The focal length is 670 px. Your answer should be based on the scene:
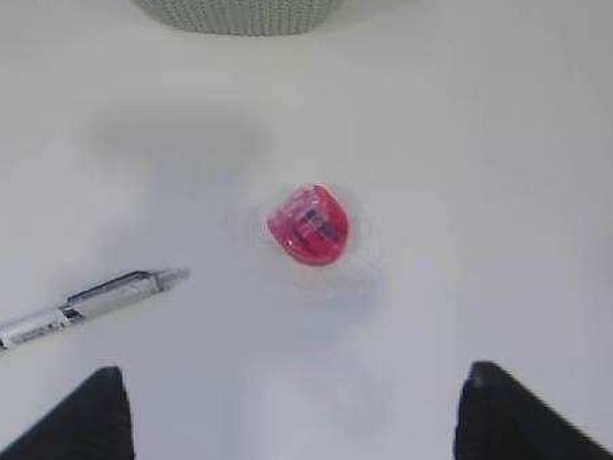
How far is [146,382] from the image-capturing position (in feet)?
1.13

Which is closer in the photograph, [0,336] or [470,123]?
[0,336]

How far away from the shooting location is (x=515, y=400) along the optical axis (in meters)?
0.10

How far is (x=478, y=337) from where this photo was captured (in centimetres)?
35.3

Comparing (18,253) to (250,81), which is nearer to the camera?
(18,253)

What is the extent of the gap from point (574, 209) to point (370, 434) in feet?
0.55

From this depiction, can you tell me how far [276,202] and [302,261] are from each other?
0.123ft

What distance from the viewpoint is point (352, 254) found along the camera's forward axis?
1.202 feet

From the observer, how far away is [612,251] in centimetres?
36.8

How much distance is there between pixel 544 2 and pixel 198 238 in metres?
0.25

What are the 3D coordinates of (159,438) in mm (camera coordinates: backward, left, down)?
(-336, 74, 105)

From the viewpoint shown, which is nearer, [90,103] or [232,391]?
[232,391]

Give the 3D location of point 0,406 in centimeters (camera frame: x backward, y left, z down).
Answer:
(-34.0, 15.6, 9.0)

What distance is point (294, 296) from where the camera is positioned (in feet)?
1.18

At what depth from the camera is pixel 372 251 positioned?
0.37 m

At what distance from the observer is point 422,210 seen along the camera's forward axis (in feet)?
1.23

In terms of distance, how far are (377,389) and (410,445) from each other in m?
0.03

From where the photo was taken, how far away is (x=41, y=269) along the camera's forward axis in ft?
1.19

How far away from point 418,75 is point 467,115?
3.7cm

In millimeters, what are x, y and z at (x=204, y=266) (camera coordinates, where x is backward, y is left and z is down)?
(-363, 56, 20)

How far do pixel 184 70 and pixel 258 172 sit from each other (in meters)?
0.08
